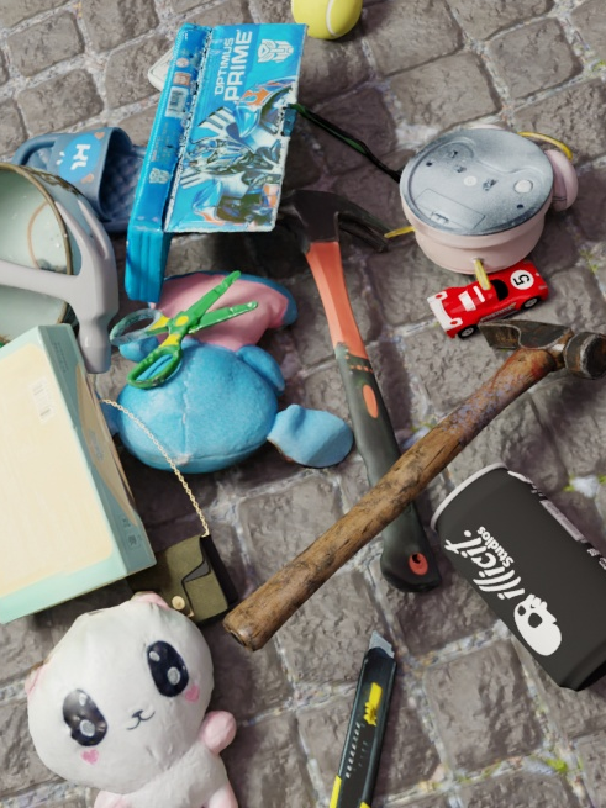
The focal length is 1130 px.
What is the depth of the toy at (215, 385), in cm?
90.3
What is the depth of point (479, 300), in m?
0.888
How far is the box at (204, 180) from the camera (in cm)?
92.8
